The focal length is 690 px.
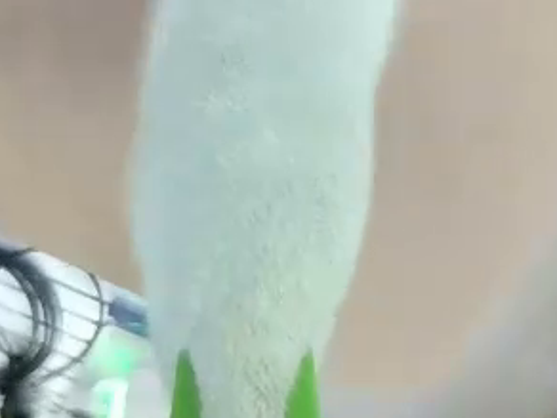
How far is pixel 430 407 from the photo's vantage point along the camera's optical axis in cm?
188.4

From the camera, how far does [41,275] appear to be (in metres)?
0.750

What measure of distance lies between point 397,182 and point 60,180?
0.298m

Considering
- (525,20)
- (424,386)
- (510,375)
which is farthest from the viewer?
(510,375)

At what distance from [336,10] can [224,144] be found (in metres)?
0.049

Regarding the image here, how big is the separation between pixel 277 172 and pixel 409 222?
0.507m

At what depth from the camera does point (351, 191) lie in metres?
0.153

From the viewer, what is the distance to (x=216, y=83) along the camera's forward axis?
15.6 cm

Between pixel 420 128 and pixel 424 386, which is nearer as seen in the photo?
pixel 420 128

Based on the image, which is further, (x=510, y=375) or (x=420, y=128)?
(x=510, y=375)

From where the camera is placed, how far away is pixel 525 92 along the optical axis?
60.5 cm

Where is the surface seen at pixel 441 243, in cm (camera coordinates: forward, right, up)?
(65.1, 15.7, -3.3)

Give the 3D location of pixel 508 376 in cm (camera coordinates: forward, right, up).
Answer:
(189.2, 66.7, -48.8)

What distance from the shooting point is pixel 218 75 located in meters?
0.157

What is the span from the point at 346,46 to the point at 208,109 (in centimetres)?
3.9

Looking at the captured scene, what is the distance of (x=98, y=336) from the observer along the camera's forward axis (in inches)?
31.05

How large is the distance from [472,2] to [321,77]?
18.10 inches

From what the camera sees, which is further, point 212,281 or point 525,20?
point 525,20

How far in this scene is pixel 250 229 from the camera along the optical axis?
0.140 m

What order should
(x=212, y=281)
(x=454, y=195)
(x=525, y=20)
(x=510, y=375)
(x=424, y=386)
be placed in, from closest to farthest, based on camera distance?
(x=212, y=281)
(x=525, y=20)
(x=454, y=195)
(x=424, y=386)
(x=510, y=375)

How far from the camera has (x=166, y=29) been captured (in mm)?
168

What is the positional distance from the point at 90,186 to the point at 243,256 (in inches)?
18.24

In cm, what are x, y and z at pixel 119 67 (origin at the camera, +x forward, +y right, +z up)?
(54.0, -12.8, 11.4)
